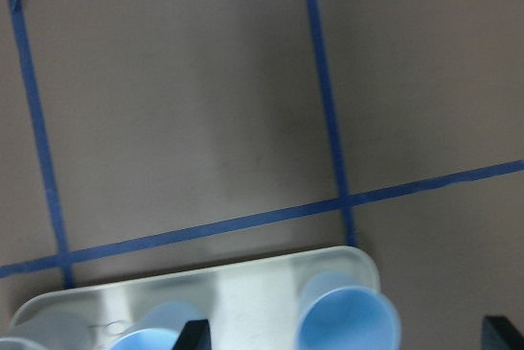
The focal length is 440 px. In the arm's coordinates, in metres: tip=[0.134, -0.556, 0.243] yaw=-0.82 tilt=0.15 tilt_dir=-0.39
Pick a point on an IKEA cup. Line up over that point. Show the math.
IKEA cup: pixel (339, 305)
Where the gripper would land: (287, 219)
Error right in the picture ≈ 0.040 m
Error up in the picture ≈ -0.067 m
Picture right, in the arm's axes = (cos(yaw), sin(yaw)) = (cos(-0.82), sin(-0.82)) = (0.682, -0.731)
Picture up, in the arm's axes = (-sin(yaw), cos(yaw)) = (0.731, 0.682)
Move = error right × picture right + error up × picture up = 0.040 × (0.682, -0.731) + (-0.067) × (0.731, 0.682) = (-0.022, -0.075) m
New position = tip + move = (0.134, -0.556) + (-0.022, -0.075) = (0.112, -0.631) m
Distance to move = √((-0.022)² + (-0.075)²) = 0.078 m
Lined up before moving (within 0.02 m)? 0.078 ≥ 0.02, so no
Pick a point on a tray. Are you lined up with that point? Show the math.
Tray: pixel (247, 299)
Where the gripper would land: (287, 219)
Error right in the picture ≈ -0.036 m
Error up in the picture ≈ -0.070 m
Picture right, in the arm's axes = (cos(yaw), sin(yaw)) = (cos(-0.82), sin(-0.82)) = (0.682, -0.731)
Picture up, in the arm's axes = (-sin(yaw), cos(yaw)) = (0.731, 0.682)
Move = error right × picture right + error up × picture up = -0.036 × (0.682, -0.731) + (-0.070) × (0.731, 0.682) = (-0.076, -0.021) m
New position = tip + move = (0.134, -0.556) + (-0.076, -0.021) = (0.058, -0.577) m
Distance to move = √((-0.076)² + (-0.021)²) = 0.079 m
Lined up (within 0.02 m)? 0.079 ≥ 0.02, so no
